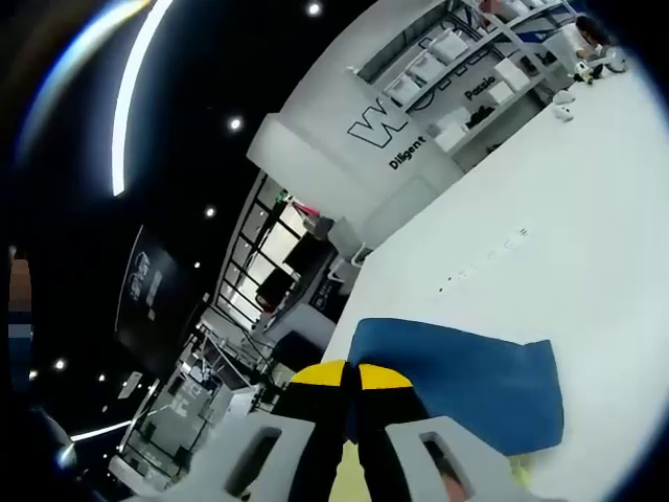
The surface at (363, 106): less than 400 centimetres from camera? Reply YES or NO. YES.
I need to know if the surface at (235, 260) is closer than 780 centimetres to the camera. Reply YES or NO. YES.
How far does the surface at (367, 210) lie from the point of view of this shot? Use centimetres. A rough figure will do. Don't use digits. Two hundred fifty-seven centimetres.
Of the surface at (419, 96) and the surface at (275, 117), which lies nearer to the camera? The surface at (419, 96).
